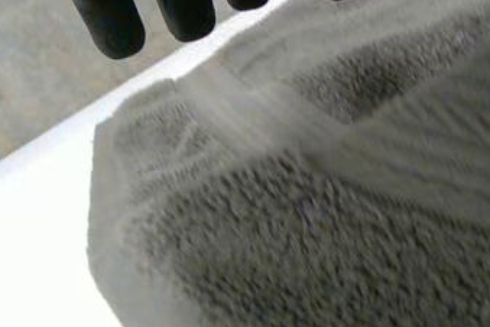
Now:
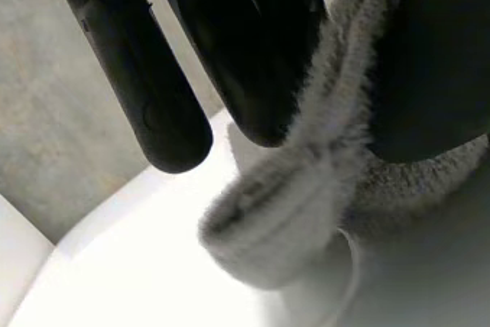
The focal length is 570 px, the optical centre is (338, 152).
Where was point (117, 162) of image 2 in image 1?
[13, 126]
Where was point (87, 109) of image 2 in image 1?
out of view
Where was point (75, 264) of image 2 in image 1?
out of view
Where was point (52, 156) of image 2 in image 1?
out of view
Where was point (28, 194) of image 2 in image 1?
out of view
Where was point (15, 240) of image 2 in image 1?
out of view
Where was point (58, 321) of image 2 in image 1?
out of view
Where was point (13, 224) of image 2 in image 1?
out of view
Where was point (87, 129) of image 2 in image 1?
out of view
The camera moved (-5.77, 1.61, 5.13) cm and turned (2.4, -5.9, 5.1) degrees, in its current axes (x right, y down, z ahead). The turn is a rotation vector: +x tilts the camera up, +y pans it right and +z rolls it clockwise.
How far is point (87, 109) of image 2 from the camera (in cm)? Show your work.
Match in image 1: out of view, so can't triangulate
Estimated depth ≈ 57.9 cm
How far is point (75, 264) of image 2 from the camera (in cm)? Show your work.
Match in image 1: out of view, so can't triangulate
Estimated depth ≈ 46.3 cm
